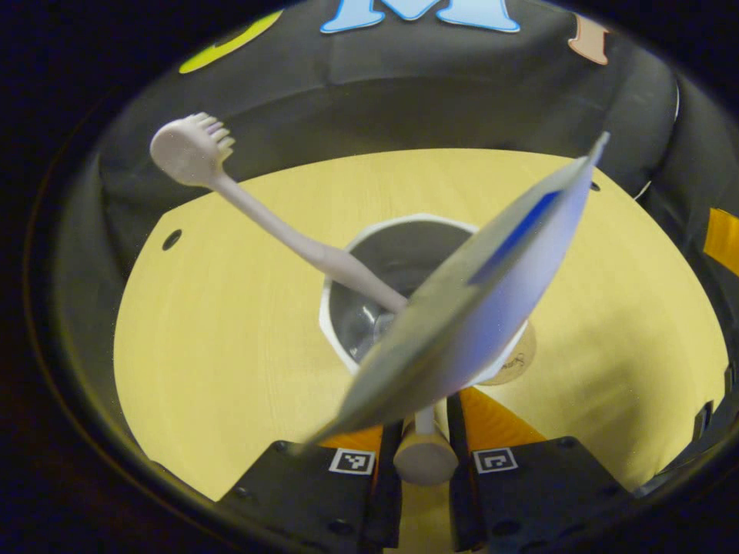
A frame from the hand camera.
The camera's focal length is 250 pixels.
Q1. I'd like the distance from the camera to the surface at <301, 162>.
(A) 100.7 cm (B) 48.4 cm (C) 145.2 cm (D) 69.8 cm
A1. (B) 48.4 cm

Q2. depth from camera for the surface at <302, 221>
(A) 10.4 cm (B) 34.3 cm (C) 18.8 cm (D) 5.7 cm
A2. (B) 34.3 cm

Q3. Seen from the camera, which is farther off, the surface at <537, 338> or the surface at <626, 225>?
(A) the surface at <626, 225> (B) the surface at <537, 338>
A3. (A) the surface at <626, 225>

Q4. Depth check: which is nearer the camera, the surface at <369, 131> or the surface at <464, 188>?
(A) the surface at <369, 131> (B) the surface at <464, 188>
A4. (B) the surface at <464, 188>

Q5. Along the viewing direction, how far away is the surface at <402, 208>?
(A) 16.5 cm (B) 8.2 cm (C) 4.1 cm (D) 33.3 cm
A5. (D) 33.3 cm

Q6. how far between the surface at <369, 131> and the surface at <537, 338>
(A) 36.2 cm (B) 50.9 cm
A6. (B) 50.9 cm

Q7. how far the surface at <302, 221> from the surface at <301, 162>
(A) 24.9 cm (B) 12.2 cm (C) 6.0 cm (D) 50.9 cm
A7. (A) 24.9 cm

